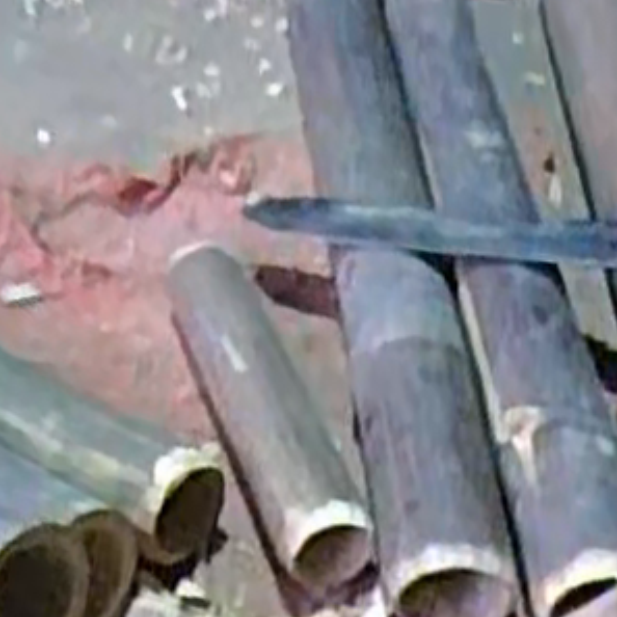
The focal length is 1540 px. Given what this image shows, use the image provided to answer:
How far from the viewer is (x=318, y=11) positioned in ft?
3.288

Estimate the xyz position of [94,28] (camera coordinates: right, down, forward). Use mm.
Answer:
(-156, -204, 1125)

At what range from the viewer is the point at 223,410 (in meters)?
0.758

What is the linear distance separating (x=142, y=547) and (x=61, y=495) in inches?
1.83

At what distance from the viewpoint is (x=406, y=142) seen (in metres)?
0.855

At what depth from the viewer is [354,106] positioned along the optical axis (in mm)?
900

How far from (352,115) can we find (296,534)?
1.014 ft

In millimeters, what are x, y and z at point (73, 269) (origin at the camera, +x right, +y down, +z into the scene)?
(-134, -22, 875)

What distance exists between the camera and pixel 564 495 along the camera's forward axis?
2.144 feet

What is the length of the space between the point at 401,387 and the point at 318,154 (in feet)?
0.758

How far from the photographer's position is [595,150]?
861mm

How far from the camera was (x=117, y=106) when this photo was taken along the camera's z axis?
1.039 meters

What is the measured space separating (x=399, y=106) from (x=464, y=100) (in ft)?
0.130

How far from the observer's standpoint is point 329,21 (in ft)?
3.230

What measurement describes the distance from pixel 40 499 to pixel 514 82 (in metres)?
0.470

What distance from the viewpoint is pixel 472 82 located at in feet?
3.040

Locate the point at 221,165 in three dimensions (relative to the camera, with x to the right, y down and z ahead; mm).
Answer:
(-54, -89, 952)

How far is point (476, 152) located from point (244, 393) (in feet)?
0.683
